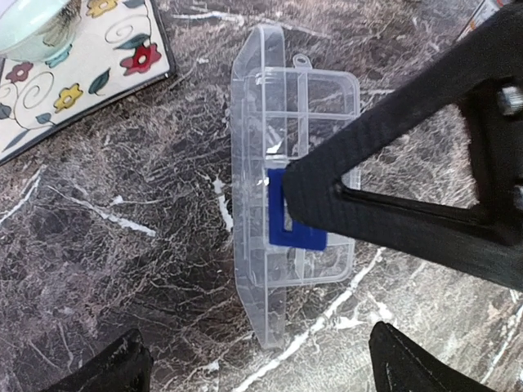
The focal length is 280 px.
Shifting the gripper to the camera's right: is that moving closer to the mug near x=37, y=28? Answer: no
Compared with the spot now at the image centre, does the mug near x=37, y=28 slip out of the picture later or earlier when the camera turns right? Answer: earlier
